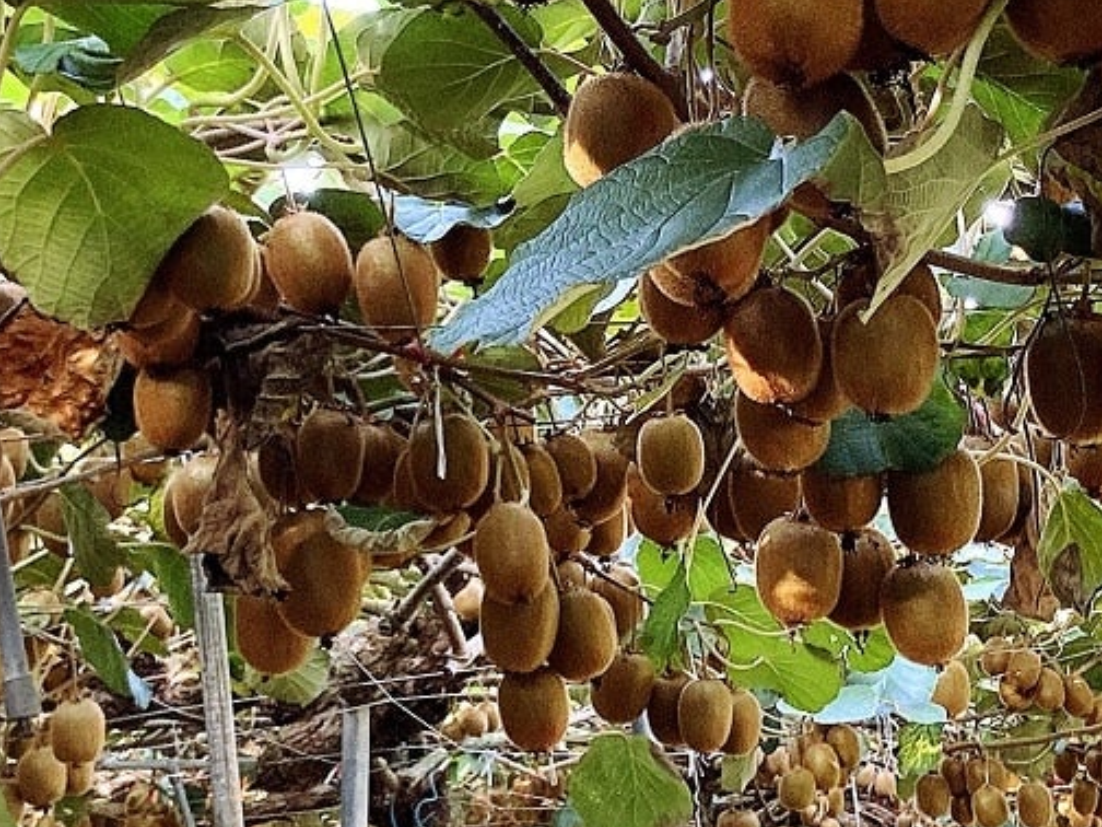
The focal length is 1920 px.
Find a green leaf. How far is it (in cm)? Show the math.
Pixel: (643, 222)
Opposite edges: (434, 335), (840, 117)
Size in the image = sqrt((840 - 434)^2 + (335 - 117)^2) = 461 px
True size ≈ 16.1 cm
Depth = focal length * true size / size in the image = 1920 * 16.1 / 461 = 67.1 cm
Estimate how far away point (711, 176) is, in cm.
67.2
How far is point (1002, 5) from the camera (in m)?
0.661
